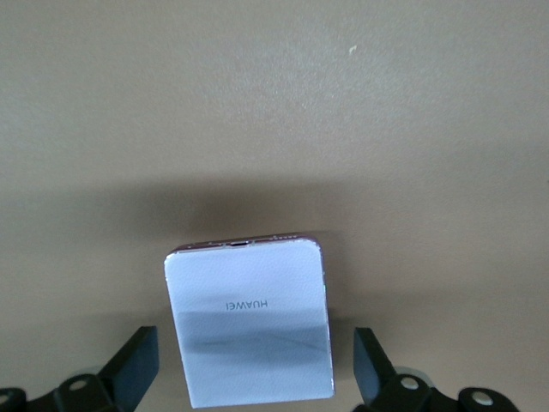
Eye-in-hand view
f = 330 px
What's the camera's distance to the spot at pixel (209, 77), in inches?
roughly 5.8 in
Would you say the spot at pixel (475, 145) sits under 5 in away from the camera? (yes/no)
no
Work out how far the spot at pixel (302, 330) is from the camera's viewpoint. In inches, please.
roughly 5.9 in
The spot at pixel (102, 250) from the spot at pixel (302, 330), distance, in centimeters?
roughly 10.4 cm
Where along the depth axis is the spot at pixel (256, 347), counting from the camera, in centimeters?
roughly 15.1 cm
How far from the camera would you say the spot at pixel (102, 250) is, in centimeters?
roughly 16.3 cm
